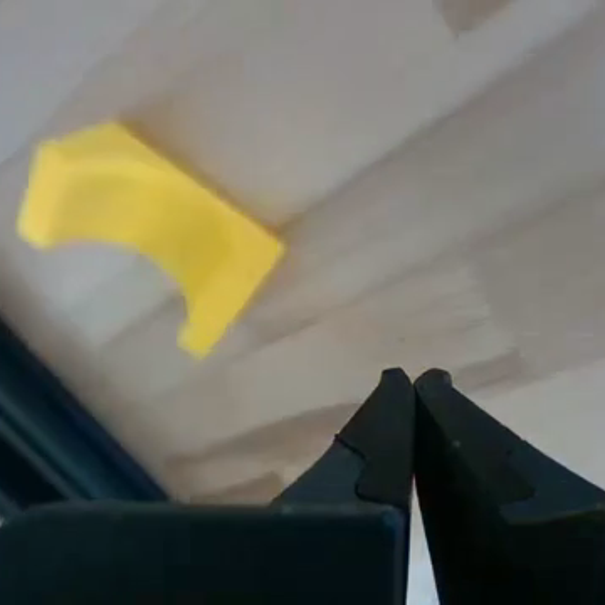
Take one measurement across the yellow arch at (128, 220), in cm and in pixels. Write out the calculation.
True size ≈ 6.9 cm
Edge pixels: (34, 153), (248, 305)
Size in pixels = sqrt((248 - 34)^2 + (305 - 153)^2) = 262 px
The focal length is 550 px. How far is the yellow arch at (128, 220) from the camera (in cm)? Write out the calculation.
Depth = focal length * true size / size in pixels = 550 * 6.9 / 262 = 14.5 cm
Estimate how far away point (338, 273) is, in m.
0.15
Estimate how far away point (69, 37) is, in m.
0.14
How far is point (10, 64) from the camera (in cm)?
15.0
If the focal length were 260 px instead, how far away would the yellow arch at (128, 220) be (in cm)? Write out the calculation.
Depth = focal length * true size / size in pixels = 260 * 6.9 / 262 = 6.8 cm
